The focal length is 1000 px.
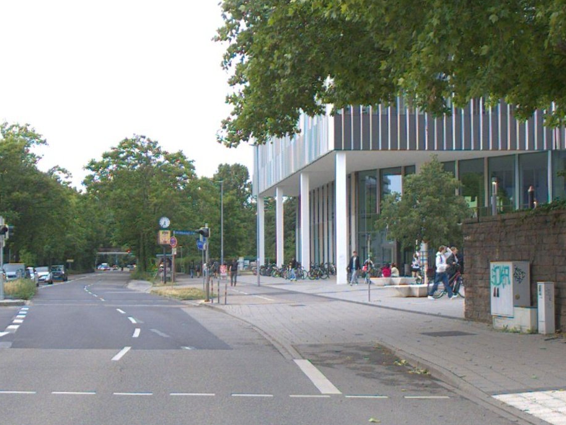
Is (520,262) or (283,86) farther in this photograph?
(520,262)

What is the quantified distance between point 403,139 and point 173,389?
53.6m

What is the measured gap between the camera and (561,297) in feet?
63.9

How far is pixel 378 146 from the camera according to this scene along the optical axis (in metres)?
64.3

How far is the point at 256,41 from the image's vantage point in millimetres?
18309

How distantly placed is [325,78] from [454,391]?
955cm

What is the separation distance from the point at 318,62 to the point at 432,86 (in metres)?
3.35

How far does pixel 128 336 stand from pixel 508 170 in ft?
206

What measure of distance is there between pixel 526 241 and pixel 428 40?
8129 mm

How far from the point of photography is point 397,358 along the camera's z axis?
56.0 ft

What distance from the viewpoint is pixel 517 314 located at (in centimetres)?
2036

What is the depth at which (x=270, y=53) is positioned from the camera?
18.6 meters

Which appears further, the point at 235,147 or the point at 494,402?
the point at 235,147

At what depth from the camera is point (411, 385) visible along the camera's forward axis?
43.4ft

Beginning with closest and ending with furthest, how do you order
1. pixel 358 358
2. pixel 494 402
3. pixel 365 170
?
pixel 494 402
pixel 358 358
pixel 365 170

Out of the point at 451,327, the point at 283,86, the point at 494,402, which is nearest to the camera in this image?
the point at 494,402

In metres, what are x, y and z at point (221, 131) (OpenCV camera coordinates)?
(-1.22, -1.54, 19.96)

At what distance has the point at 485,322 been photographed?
22.9m

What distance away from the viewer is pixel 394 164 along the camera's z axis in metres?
74.2

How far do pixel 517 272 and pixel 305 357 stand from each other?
572 centimetres

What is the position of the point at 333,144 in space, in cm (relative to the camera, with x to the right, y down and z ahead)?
(322, -413, 6399)

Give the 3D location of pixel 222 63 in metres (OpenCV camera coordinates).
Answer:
(-1.19, -2.75, 19.56)
